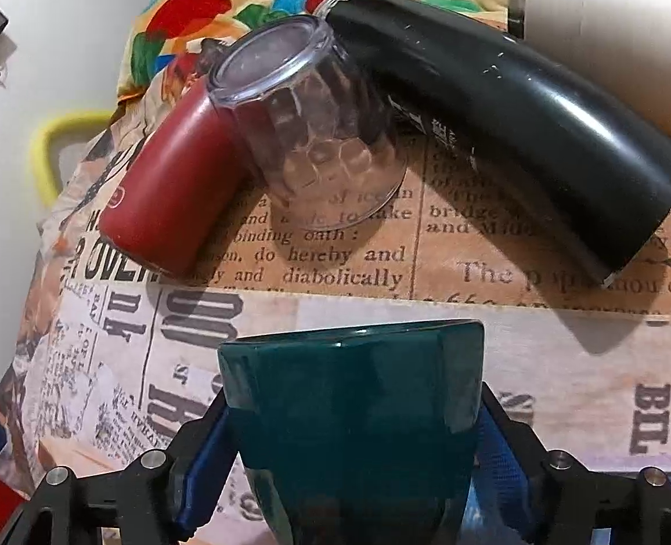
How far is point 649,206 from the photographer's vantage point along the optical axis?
2.78 inches

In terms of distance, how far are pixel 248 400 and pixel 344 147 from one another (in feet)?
0.337

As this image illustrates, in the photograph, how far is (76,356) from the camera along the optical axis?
22.7 cm

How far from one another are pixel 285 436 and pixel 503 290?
10.2cm

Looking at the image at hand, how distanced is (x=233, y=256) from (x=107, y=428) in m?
0.145

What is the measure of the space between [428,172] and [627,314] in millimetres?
113

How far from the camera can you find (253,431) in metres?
0.080

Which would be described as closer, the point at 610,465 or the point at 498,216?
the point at 610,465

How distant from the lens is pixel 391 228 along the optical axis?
162mm

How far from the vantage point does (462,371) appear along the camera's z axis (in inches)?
2.94

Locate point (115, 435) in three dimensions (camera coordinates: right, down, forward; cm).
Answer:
(-14.2, 10.0, 18.0)

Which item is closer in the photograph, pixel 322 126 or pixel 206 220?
pixel 322 126

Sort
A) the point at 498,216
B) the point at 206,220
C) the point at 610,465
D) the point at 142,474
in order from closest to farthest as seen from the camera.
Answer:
the point at 142,474 < the point at 610,465 < the point at 498,216 < the point at 206,220

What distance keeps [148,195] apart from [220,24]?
534 millimetres

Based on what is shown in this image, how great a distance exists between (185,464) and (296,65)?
0.123 metres

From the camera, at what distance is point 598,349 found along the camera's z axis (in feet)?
0.358

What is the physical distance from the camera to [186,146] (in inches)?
6.40

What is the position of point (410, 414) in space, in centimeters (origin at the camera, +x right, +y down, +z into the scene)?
(1.6, 3.0, 7.1)

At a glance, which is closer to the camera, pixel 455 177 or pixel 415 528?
pixel 415 528

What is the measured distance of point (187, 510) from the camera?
60mm

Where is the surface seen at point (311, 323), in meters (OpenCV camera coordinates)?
(-0.011, 0.023, 0.159)

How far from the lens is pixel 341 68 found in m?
0.118

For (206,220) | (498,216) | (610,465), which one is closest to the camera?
(610,465)
